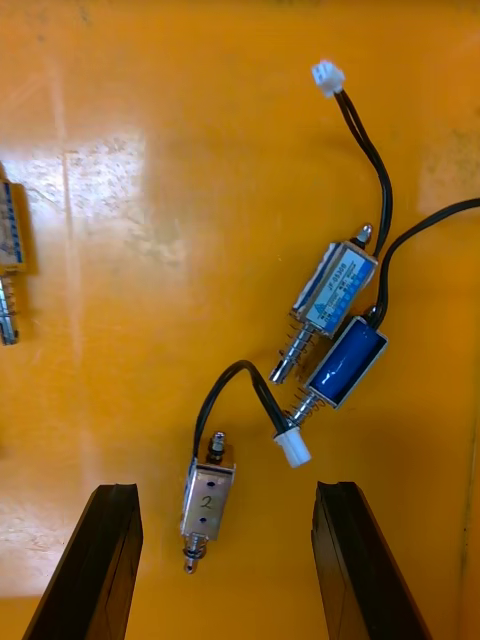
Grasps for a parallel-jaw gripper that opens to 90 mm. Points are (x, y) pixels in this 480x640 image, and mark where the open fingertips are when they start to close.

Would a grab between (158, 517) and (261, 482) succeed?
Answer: Yes

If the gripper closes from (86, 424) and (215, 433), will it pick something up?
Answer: No

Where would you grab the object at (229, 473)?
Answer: [[139, 457], [275, 471]]

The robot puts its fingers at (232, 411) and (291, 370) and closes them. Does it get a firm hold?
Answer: Yes

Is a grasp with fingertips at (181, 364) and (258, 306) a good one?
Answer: No

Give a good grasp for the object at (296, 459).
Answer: [[224, 418], [300, 363]]

